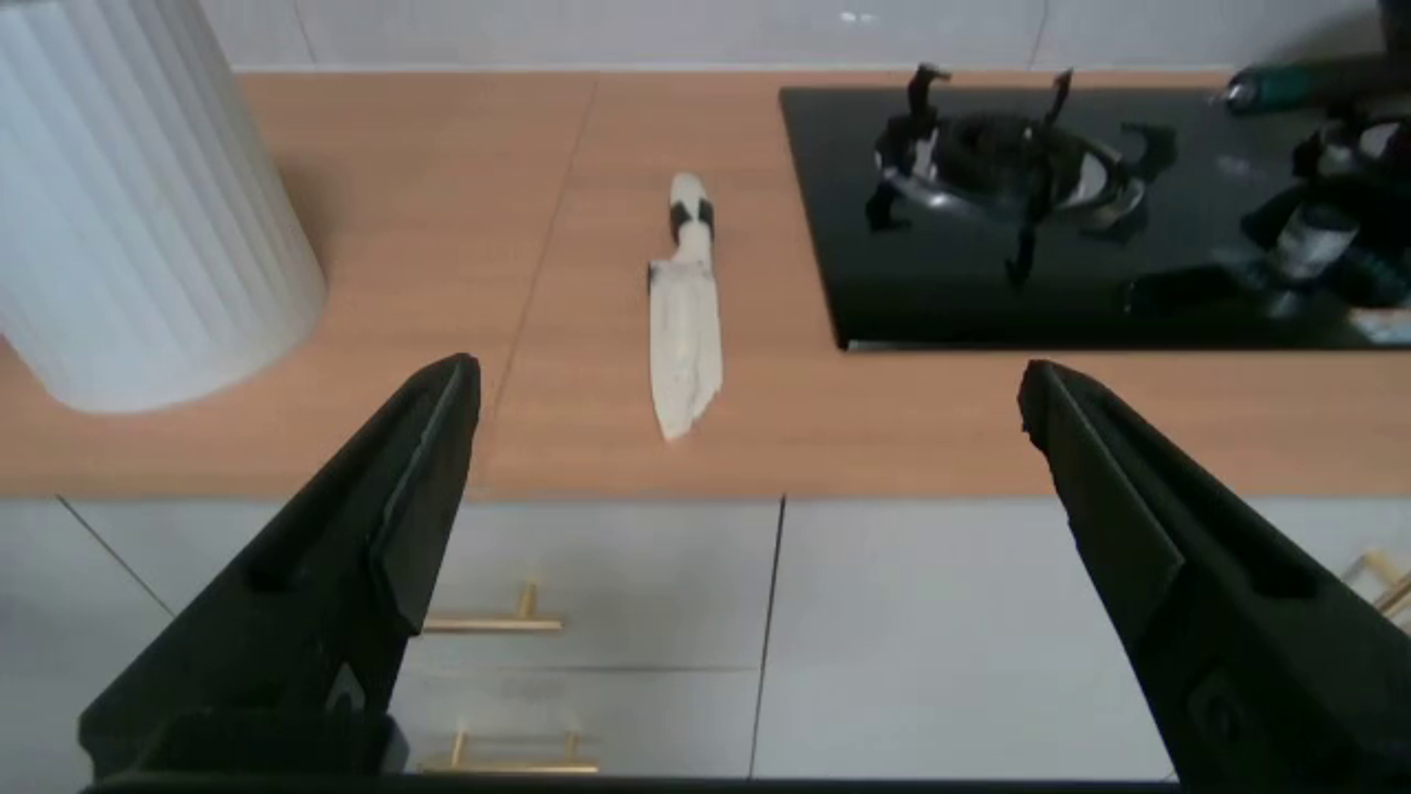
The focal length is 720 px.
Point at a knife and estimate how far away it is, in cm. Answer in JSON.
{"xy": [686, 331], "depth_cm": 41.0}
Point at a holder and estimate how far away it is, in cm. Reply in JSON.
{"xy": [133, 210], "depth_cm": 33.1}
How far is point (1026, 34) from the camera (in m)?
0.755
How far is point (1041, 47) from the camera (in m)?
0.763
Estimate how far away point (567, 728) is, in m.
0.666
